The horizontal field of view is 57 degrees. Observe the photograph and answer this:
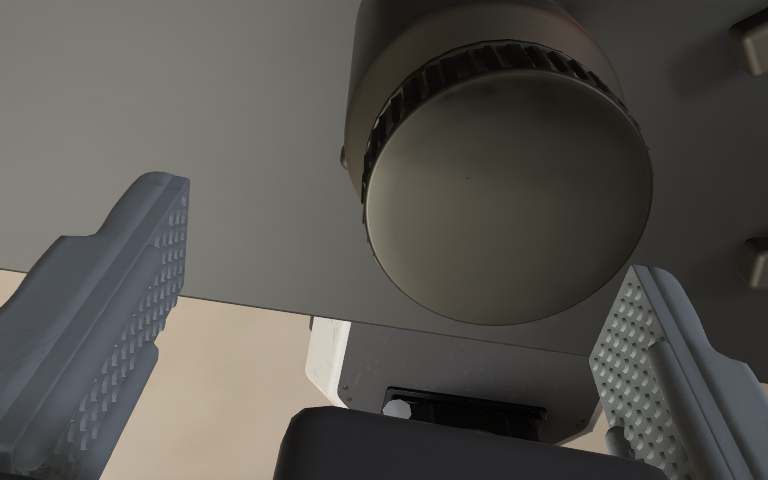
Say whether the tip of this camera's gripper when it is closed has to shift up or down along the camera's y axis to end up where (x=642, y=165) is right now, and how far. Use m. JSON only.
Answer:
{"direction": "up", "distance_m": 0.024}

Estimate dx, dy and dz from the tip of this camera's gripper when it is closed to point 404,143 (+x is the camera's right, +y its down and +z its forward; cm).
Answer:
(0.0, -2.8, -0.8)

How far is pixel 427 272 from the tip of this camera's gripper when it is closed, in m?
0.010

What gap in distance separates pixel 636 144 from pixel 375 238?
60 millimetres

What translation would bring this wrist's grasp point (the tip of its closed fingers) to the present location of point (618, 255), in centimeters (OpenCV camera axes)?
(5.0, -0.4, 0.6)

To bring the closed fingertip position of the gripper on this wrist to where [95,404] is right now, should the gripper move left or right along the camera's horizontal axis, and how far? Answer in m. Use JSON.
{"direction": "left", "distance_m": 0.049}

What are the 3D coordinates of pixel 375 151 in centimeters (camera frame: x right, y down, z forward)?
(-0.2, -1.9, 15.5)

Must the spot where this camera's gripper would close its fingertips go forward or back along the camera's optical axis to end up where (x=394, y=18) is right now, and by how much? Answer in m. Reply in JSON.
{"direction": "forward", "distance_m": 0.035}

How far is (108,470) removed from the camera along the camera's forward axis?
149.6 cm

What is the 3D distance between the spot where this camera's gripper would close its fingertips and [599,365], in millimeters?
49

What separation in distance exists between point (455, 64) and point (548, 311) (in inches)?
2.47

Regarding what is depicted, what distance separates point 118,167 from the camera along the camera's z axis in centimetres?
32.7

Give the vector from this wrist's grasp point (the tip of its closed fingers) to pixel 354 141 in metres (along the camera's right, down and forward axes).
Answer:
(-0.012, -0.033, 0.027)

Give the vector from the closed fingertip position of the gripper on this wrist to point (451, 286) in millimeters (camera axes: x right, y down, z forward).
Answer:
(12, 3, 10)

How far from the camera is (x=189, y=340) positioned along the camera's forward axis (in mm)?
1329

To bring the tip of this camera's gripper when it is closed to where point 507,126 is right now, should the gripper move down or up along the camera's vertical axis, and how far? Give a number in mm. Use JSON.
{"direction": "up", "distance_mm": 31}

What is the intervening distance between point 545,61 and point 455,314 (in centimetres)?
6.2

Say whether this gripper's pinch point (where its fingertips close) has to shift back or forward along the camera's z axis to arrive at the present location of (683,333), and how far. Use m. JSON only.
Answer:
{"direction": "back", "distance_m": 0.025}

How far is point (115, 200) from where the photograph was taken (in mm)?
335

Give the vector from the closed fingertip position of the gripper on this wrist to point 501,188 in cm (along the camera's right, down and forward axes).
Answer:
(2.2, -1.9, -0.3)
